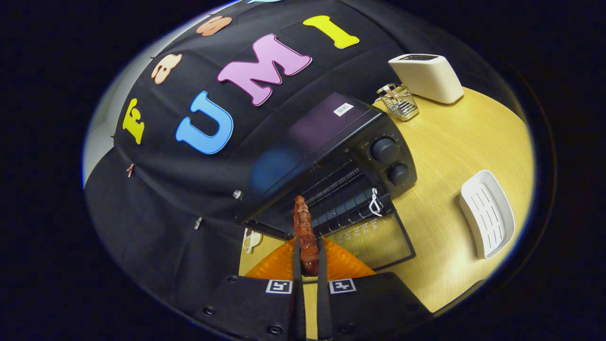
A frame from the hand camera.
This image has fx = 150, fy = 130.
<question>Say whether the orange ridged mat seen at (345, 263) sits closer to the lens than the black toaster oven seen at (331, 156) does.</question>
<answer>yes</answer>
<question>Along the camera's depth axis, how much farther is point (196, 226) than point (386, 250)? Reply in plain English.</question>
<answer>by 56.9cm</answer>
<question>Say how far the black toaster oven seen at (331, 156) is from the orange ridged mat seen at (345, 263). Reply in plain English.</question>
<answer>roughly 13.1cm</answer>
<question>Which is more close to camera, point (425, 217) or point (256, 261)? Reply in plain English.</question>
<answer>Pretty sure it's point (425, 217).</answer>
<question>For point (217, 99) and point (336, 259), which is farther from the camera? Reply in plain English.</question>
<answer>The more distant is point (217, 99).</answer>
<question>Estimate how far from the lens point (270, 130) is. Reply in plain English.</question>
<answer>Around 67.8cm.</answer>
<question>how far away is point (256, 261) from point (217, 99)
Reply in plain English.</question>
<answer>Roughly 80.5cm.</answer>
